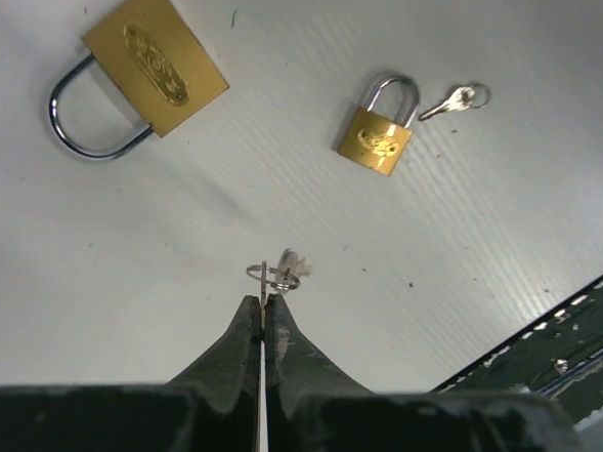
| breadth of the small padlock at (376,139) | 0.04 m |
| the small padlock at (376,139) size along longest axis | 0.06 m |
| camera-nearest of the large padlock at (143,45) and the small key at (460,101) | the large padlock |
